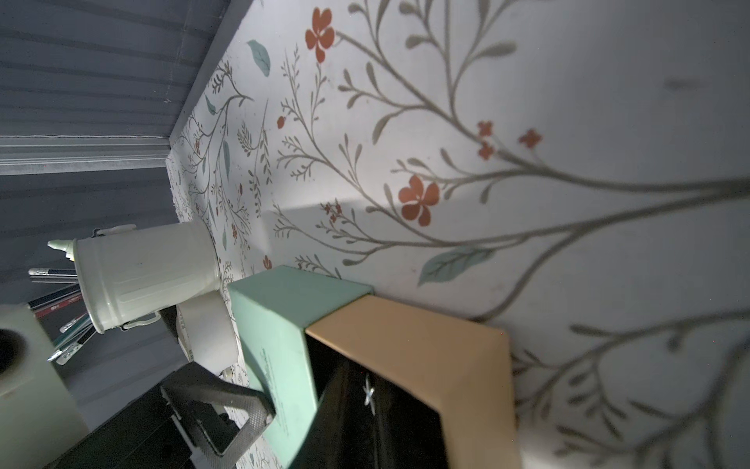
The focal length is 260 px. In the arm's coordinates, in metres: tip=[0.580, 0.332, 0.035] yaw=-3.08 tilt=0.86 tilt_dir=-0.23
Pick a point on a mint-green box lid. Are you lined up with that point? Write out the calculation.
Mint-green box lid: pixel (282, 298)
Going straight down, the gripper lands at: (399, 355)
Gap right in the image ≈ -0.046 m
Gap up in the image ≈ 0.015 m
Image right, in the arm's axes = (cos(yaw), sin(yaw)) = (cos(-3.08), sin(-3.08)) = (-0.998, -0.062)
Image up, in the arm's axes = (-sin(yaw), cos(yaw)) = (0.062, -0.998)
Move = gap right · image right + gap up · image up = -0.046 · (-0.998, -0.062) + 0.015 · (0.062, -0.998) = (0.047, -0.012) m
Goal = tip + move = (0.580, 0.332) + (0.047, -0.012) = (0.627, 0.320) m
Length of the move = √(0.047² + (-0.012)²) = 0.049 m
Lined up (within 0.02 m)? 0.049 ≥ 0.02, so no
